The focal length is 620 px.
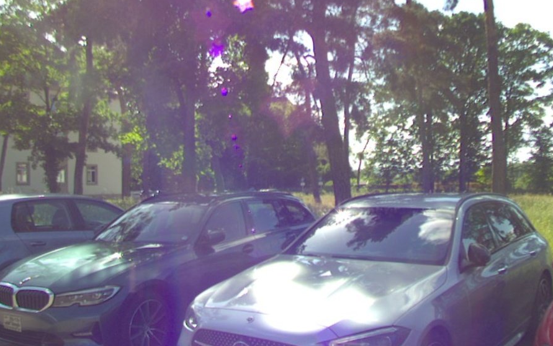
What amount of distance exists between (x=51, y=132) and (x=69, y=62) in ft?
15.4

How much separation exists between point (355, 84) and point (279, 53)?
402 centimetres

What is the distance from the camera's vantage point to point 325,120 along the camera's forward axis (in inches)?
557

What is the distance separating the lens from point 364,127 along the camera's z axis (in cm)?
1512

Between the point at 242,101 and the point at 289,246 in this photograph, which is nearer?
the point at 289,246

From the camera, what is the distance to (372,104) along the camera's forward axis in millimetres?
15240

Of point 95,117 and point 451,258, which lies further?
point 95,117

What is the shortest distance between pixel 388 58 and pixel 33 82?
23945mm

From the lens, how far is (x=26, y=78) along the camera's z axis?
105ft

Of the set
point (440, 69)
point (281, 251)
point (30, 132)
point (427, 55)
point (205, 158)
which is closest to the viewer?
point (281, 251)

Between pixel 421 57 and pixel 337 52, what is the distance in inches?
85.8

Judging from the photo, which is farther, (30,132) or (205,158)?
(30,132)

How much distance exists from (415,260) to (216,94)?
2132 centimetres

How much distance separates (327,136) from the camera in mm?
13561

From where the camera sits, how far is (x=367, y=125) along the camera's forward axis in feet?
49.1

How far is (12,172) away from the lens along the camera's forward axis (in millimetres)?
58859

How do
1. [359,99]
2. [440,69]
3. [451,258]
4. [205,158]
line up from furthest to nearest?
[440,69] → [205,158] → [359,99] → [451,258]

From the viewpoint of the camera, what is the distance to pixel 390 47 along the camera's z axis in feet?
42.3

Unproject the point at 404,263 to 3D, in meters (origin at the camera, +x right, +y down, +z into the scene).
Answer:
(0.92, 0.63, 4.53)

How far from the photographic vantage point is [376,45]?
13.5 metres

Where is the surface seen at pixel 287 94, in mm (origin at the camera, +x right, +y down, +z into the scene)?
(186, -1415, 11502)

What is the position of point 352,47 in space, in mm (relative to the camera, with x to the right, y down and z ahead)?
(1510, -2431, 12523)

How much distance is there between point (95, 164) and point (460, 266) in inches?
2593
